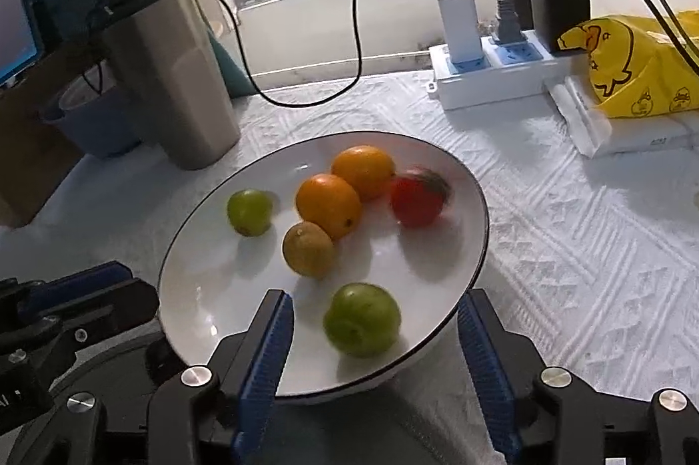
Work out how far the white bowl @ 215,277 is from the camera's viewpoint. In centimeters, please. Roughly 22.3 cm
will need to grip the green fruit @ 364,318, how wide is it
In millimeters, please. Roughly 30 mm
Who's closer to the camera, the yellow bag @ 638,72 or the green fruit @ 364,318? The green fruit
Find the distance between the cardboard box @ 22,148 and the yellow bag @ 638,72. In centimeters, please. Roughly 57.2 cm
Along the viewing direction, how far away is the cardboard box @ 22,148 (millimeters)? Roughly 337 mm
